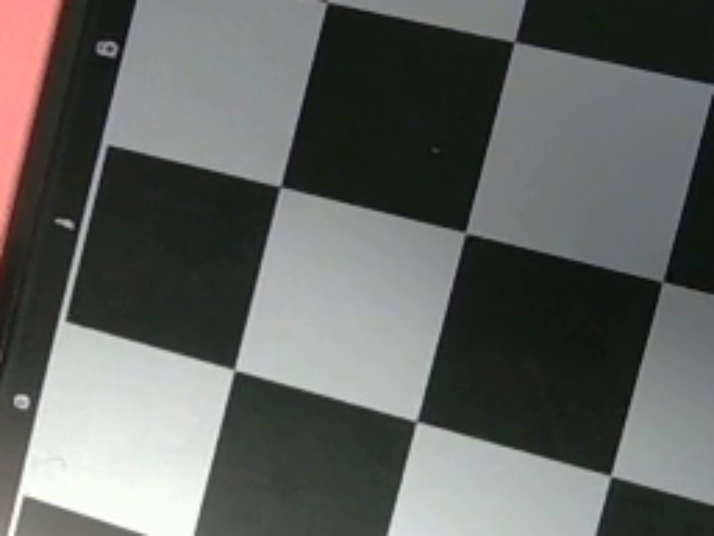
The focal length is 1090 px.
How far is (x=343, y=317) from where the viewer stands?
18.0 centimetres

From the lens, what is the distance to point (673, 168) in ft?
0.564

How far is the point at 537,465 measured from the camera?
175 millimetres

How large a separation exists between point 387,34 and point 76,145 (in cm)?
5.7

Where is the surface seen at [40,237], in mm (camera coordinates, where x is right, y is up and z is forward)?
(-56, 5, 189)

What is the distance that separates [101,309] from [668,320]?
0.094 metres

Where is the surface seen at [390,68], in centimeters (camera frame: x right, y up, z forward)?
(0.5, 3.3, 17.9)

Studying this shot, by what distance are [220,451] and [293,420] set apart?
0.014 m

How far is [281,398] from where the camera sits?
181mm

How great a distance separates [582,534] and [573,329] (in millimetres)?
33

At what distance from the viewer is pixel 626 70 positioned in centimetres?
17.3

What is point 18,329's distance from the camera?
189mm

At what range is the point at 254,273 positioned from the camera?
0.599 feet

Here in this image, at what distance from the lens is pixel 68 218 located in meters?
0.188

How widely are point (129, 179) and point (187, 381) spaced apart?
3.6 centimetres

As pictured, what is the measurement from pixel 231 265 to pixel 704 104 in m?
0.080

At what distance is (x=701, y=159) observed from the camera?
17.1 centimetres

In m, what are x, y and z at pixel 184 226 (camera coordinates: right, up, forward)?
(-0.029, 0.007, 0.184)
